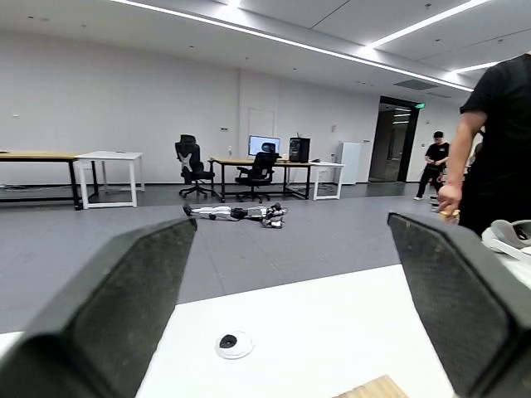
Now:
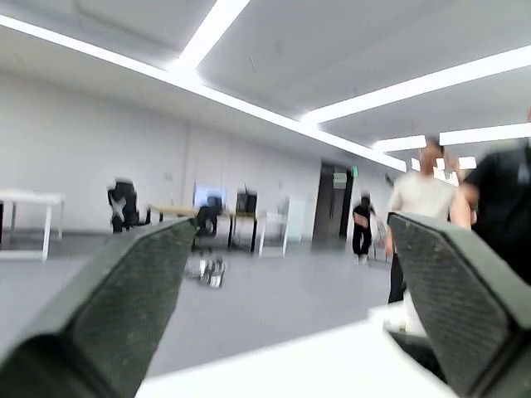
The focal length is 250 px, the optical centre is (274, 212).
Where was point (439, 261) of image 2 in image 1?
on the gripper
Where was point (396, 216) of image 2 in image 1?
on the gripper
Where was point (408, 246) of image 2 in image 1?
on the gripper
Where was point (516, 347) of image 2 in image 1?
on the gripper
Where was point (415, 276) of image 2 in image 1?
on the gripper
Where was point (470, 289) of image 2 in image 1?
on the gripper
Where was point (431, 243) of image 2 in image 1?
on the gripper
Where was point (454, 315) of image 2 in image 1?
on the gripper
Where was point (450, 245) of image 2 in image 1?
on the gripper
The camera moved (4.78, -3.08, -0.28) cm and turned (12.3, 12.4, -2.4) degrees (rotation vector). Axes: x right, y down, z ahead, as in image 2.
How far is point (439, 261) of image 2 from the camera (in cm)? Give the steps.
In image 1: it moves with the camera, so can't triangulate
Depth ≈ 6.7 cm
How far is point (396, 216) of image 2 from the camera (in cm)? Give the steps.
In image 1: it moves with the camera, so can't triangulate
Depth ≈ 9.0 cm
